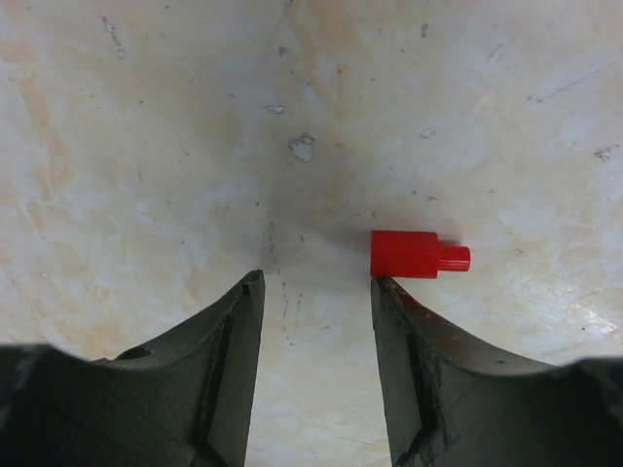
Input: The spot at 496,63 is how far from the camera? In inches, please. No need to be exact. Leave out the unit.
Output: 4
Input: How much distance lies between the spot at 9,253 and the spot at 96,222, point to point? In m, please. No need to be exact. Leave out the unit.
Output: 0.05
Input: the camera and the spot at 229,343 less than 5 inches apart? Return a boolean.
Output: true
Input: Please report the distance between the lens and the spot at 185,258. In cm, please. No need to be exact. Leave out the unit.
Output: 16
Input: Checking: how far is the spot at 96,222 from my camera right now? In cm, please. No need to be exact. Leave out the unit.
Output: 15
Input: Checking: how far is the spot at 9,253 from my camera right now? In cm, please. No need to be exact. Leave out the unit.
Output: 17
